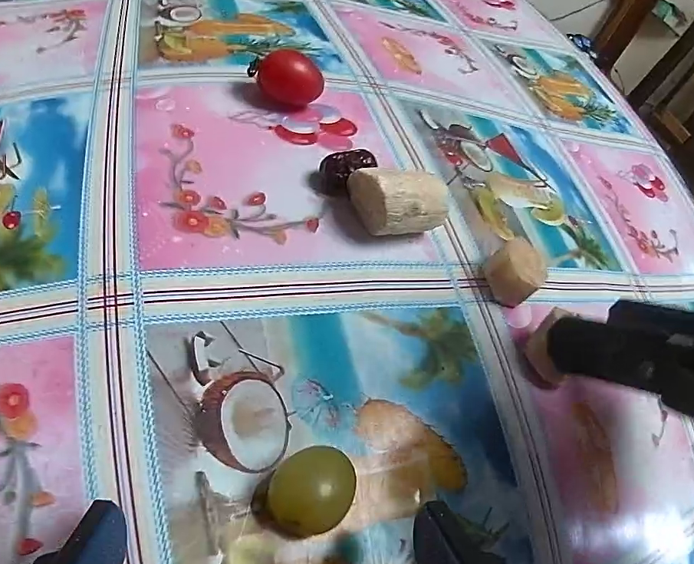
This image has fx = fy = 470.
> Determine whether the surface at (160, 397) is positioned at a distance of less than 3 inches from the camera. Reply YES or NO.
NO
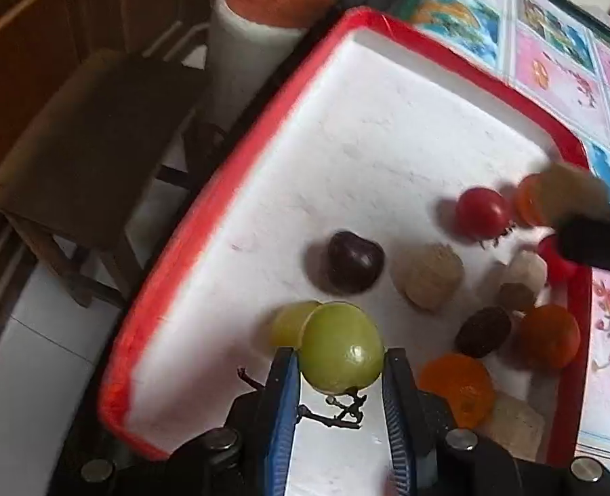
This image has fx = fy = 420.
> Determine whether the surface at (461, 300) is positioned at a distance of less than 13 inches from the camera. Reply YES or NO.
YES
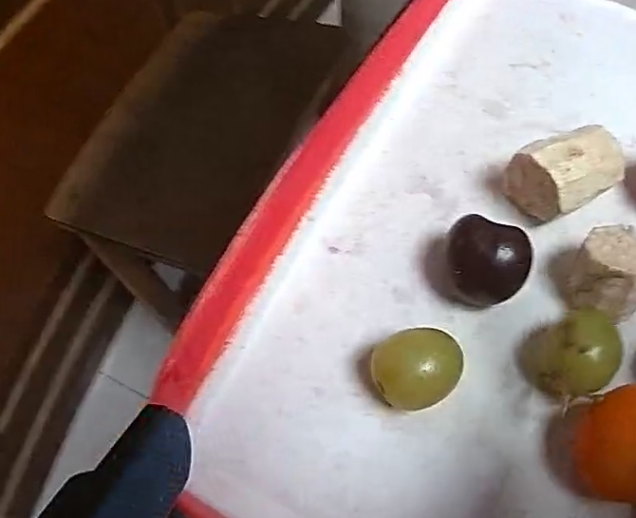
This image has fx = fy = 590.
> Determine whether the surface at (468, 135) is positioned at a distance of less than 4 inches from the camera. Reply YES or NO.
NO
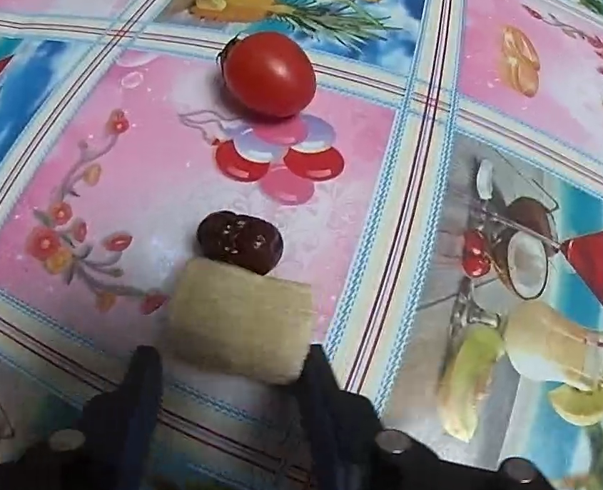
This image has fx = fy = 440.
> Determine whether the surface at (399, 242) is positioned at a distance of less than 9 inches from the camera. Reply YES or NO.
YES
